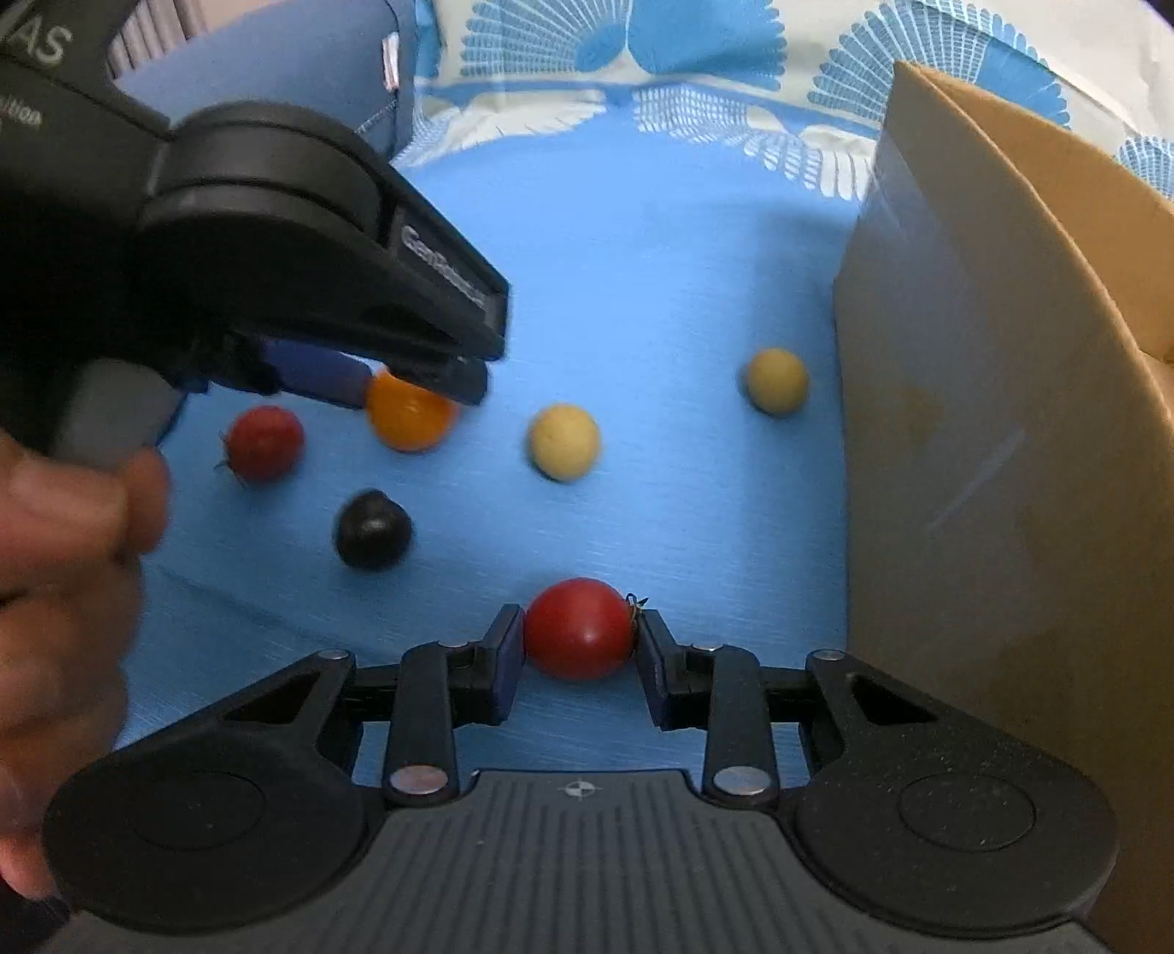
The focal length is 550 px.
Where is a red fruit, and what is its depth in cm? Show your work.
Pixel: (577, 630)
Opposite edges: (579, 578), (579, 679)
Size in pixels = 679 - 578 = 101 px
Physical size ≈ 2.6 cm
Depth = focal length · physical size / size in pixels = 550 · 2.6 / 101 = 14.2 cm
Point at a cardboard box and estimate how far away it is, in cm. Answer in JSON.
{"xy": [1004, 286], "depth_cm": 9.6}
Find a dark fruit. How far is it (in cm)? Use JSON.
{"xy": [373, 531], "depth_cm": 17.2}
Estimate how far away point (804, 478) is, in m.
0.200
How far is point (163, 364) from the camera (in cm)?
8.0
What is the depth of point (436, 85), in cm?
38.8
